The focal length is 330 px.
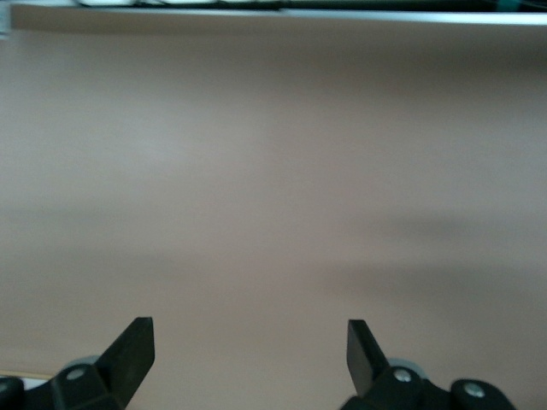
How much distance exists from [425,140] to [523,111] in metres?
0.131

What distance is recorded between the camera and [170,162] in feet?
1.558

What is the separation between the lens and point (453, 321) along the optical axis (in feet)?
1.528

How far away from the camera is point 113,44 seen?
0.464 m

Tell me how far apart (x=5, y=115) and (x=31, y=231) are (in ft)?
0.574

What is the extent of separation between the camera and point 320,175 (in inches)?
18.14

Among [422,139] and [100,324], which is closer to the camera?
[422,139]

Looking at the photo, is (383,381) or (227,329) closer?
(383,381)

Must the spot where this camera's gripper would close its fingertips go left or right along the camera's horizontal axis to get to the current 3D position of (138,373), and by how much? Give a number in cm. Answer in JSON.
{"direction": "left", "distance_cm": 4.5}

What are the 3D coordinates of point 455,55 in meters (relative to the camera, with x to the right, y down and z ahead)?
(0.238, -0.199, 0.432)

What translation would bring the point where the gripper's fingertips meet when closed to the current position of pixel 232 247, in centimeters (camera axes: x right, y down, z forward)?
(-5.2, 0.0, 31.6)

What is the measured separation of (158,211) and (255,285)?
7.01 inches

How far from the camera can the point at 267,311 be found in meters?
0.485

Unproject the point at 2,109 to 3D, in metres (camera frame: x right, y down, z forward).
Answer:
(-0.404, -0.143, 0.486)

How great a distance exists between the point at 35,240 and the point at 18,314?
0.125 metres

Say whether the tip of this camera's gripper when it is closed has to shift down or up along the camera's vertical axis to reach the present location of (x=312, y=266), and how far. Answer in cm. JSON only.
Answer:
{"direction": "down", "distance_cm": 2.6}

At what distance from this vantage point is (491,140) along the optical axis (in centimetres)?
43.9

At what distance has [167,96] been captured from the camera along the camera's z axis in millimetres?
466

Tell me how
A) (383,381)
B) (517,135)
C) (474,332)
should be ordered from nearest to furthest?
1. (383,381)
2. (517,135)
3. (474,332)

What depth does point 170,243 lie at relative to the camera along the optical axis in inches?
19.15

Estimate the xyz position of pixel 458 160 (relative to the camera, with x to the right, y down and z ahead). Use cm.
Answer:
(24.8, -6.3, 44.5)

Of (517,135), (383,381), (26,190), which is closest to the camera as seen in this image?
(383,381)

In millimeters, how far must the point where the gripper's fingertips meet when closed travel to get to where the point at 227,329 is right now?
356

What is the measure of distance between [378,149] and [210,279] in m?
0.302

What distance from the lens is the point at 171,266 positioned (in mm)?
490

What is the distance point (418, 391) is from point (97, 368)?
105 mm
